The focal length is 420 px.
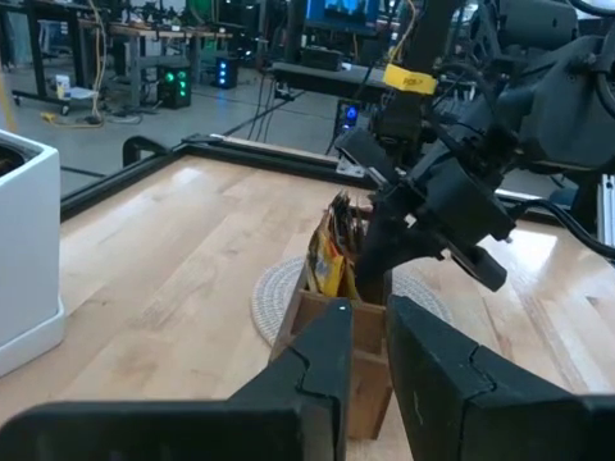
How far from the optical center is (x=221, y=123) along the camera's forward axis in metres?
3.784

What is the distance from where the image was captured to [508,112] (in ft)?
0.879

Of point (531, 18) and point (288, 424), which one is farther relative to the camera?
point (531, 18)

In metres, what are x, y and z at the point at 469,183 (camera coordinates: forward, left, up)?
(0.274, -0.109, 0.031)

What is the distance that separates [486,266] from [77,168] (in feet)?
8.890

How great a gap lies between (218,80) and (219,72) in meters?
0.093

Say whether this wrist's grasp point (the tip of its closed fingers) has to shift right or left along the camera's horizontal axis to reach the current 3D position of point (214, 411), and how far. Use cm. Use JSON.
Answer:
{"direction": "left", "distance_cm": 2.3}

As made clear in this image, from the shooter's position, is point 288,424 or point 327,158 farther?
point 327,158

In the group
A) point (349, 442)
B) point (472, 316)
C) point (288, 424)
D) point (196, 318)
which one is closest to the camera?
point (288, 424)

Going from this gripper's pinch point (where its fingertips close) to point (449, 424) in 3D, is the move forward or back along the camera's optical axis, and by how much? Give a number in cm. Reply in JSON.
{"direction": "back", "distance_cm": 4.5}

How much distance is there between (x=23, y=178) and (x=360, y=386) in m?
0.241

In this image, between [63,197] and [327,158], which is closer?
[63,197]

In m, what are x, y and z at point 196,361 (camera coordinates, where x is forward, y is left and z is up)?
(0.322, 0.085, -0.101)

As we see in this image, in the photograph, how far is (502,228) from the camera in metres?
0.280

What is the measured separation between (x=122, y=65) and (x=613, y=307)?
4099 mm

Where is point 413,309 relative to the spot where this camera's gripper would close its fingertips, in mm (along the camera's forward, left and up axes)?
(-16, -9, 2)

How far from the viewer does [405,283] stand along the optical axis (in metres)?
0.458

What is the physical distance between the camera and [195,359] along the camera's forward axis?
32.3 centimetres

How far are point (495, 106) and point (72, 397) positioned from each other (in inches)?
13.64

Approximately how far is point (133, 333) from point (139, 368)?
1.57 inches

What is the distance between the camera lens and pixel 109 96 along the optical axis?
3.798 m

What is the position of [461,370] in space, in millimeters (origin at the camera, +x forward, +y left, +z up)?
(65, -25, -22)

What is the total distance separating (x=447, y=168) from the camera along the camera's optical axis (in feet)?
0.968

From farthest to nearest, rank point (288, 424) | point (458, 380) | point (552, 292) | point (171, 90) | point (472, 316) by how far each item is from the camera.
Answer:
point (171, 90)
point (552, 292)
point (472, 316)
point (458, 380)
point (288, 424)

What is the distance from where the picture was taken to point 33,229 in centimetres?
27.2

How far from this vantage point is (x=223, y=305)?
15.21 inches

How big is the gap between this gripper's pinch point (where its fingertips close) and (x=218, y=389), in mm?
228
